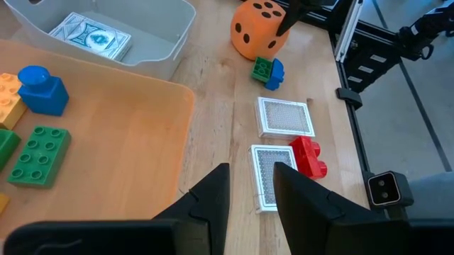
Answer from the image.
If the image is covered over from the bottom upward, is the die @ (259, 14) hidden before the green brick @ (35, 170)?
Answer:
no
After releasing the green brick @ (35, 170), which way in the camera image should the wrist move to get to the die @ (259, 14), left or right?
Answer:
right
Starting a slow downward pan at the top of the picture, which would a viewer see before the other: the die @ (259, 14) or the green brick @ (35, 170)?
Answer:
the die
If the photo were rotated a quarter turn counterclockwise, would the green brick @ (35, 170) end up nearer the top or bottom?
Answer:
bottom
